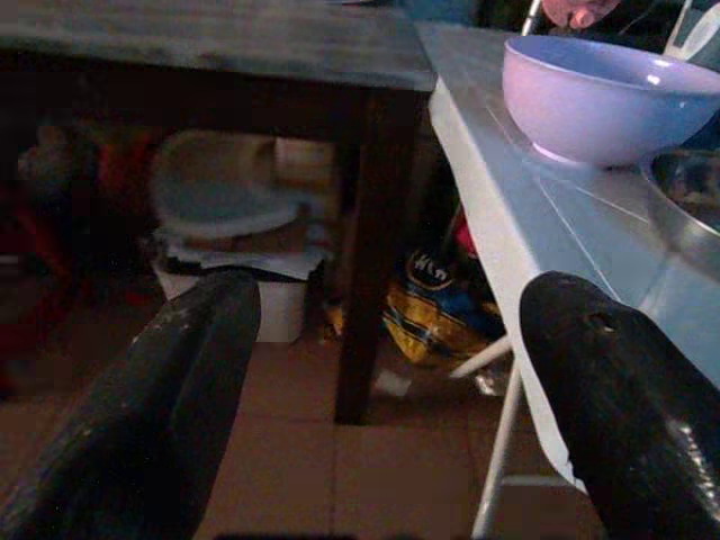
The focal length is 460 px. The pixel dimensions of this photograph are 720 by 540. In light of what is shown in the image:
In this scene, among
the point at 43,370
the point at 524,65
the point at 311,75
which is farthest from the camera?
the point at 43,370

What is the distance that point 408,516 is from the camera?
789mm

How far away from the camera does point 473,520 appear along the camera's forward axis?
79.3 centimetres

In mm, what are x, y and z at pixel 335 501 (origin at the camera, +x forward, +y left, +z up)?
(799, 42, -406)

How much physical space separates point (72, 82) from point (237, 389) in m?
0.510

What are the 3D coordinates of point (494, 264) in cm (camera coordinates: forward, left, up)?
(25.9, -7.5, 0.2)

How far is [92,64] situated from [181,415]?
0.509m

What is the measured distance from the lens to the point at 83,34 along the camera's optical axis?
0.441 metres

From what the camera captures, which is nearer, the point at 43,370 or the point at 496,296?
the point at 496,296

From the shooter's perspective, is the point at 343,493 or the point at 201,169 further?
the point at 201,169

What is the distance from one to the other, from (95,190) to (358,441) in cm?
78.6

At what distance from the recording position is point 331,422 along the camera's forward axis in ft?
2.974

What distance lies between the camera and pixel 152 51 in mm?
437

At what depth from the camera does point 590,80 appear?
0.255m

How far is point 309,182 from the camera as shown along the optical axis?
40.62 inches

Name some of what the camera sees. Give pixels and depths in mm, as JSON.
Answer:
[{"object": "bowl", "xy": [596, 95], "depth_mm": 259}]

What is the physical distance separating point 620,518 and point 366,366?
2.460 ft

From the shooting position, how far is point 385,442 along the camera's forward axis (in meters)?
0.886
